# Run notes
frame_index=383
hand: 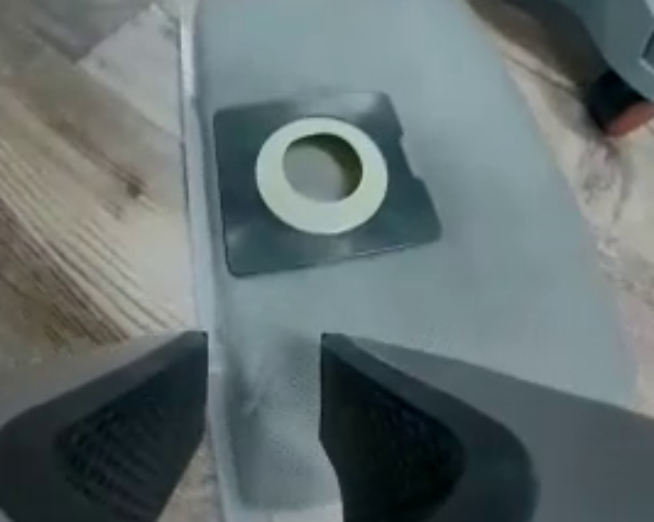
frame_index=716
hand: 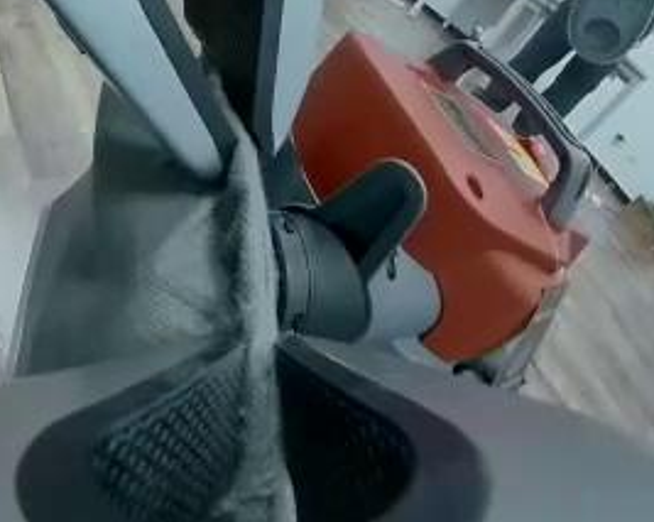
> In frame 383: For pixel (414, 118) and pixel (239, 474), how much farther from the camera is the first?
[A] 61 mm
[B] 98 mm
[A]
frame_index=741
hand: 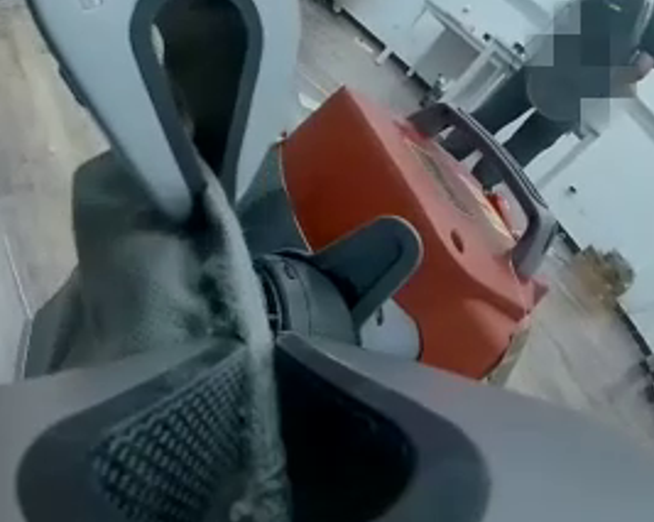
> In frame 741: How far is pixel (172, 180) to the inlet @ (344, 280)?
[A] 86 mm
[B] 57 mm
[A]
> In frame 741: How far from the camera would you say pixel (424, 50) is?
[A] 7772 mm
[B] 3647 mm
[B]
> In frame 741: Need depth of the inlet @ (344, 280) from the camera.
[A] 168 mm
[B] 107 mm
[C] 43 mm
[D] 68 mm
[A]
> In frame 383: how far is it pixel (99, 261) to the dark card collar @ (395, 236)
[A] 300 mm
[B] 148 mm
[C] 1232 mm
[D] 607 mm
[B]
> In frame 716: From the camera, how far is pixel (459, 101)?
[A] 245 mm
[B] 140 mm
[A]
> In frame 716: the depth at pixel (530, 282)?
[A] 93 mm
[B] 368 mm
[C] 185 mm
[C]
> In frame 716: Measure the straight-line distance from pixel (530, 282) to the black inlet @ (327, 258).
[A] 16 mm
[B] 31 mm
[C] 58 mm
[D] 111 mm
[D]
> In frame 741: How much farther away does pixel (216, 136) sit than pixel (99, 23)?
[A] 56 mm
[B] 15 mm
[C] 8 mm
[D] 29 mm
[A]
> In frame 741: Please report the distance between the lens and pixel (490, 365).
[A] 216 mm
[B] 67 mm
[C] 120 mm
[A]
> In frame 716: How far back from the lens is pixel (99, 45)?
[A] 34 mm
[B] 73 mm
[B]
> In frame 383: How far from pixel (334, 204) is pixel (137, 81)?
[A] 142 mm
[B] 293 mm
[A]
